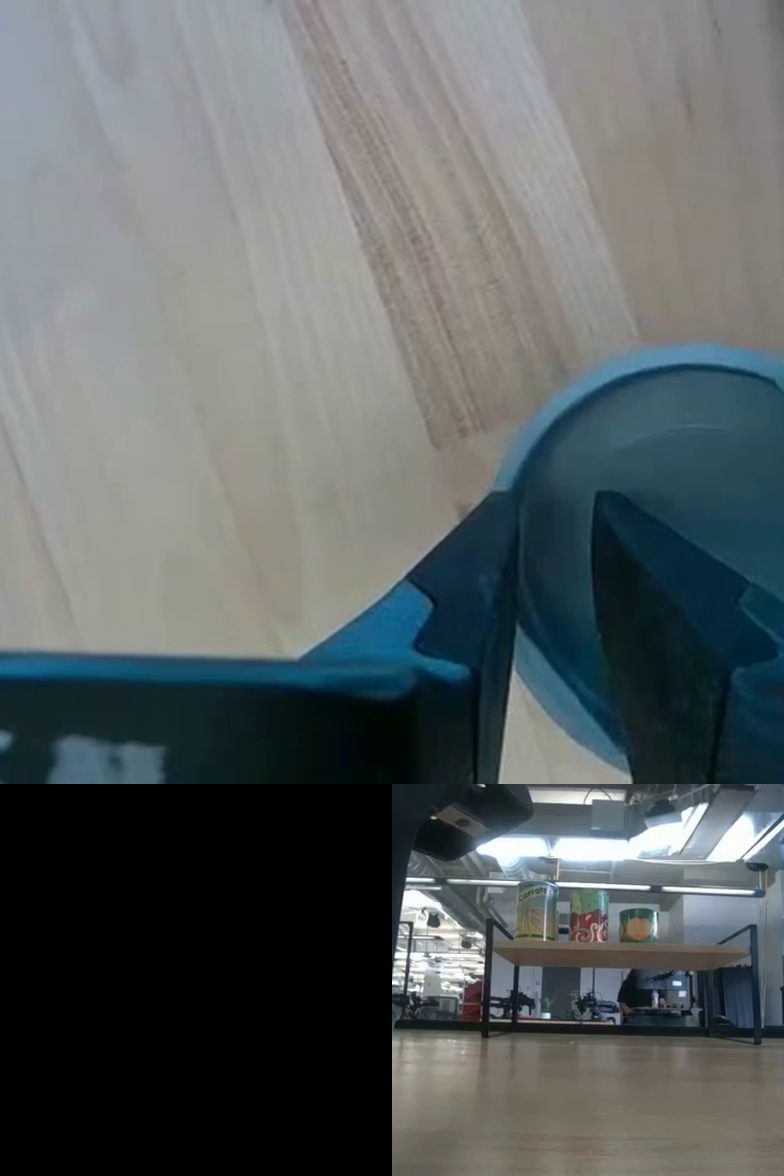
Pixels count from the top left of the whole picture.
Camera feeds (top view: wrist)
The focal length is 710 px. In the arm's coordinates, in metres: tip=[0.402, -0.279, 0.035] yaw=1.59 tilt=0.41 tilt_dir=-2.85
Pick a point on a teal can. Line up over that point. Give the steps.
Teal can: pixel (762, 523)
Spot straight below the gripper: (554, 506)
Error right in the image: about 0.039 m
Error up in the image: about -0.004 m
Image right, in the arm's axes = (cos(yaw), sin(yaw)) = (cos(1.59), sin(1.59)) = (-0.019, 1.000)
Image up, in the arm's axes = (-sin(yaw), cos(yaw)) = (-1.000, -0.019)
Move = error right * image right + error up * image up = 0.039 * (-0.019, 1.000) + (-0.004) * (-1.000, -0.019) = (0.003, 0.039) m
Goal = tip + move = (0.402, -0.279) + (0.003, 0.039) = (0.405, -0.240) m
Length of the move = sqrt(0.003^2 + 0.039^2) = 0.039 m
Lined up before the move (within 0.02 m)? 0.039 >= 0.02, so no
